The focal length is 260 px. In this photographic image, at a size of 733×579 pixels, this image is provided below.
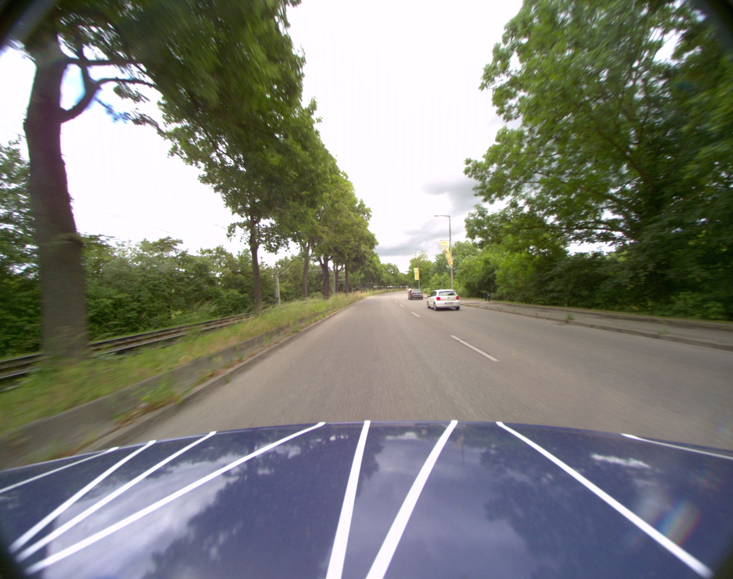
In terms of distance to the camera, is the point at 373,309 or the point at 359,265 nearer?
the point at 373,309

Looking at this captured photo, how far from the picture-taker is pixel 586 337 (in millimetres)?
7537

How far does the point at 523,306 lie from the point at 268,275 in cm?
3623

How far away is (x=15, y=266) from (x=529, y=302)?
31.4 meters

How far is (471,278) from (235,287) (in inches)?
1140

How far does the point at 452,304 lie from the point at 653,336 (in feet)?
29.9

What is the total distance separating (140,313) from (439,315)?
21432 mm

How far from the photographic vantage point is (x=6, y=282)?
13039mm

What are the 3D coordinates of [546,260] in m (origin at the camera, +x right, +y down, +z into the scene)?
(11.62, -2.10, 16.75)

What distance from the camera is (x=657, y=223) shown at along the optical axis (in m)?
11.3

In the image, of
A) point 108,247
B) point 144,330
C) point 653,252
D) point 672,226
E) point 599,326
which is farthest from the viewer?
point 144,330

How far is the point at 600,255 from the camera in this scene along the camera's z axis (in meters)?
14.6

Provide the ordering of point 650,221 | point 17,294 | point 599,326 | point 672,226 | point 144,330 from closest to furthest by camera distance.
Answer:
point 599,326, point 672,226, point 650,221, point 17,294, point 144,330

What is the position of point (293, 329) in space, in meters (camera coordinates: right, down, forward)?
(-2.65, 1.30, 9.11)

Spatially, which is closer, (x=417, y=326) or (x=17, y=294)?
(x=417, y=326)

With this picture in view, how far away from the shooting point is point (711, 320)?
9.05 metres

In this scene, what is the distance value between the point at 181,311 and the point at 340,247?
16815mm

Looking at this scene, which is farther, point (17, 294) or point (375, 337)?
point (17, 294)

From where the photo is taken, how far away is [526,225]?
1524 cm

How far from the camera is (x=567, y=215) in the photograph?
14.2 meters

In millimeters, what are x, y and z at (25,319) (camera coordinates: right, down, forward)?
(-17397, 1357, 13083)

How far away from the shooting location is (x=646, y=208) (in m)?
11.6

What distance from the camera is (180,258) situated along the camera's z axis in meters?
25.0
